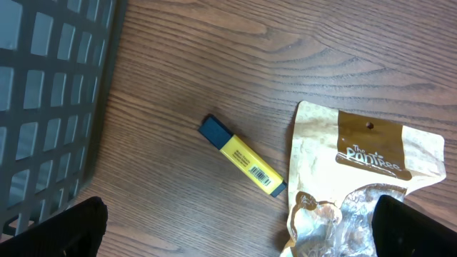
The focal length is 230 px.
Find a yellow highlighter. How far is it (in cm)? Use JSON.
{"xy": [218, 134], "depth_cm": 25.1}
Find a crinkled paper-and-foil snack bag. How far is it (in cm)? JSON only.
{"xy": [364, 157], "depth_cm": 22.4}
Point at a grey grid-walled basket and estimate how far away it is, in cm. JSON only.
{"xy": [59, 33], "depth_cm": 15.6}
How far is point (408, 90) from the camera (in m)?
0.24
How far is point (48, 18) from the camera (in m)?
0.14
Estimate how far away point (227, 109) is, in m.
0.26
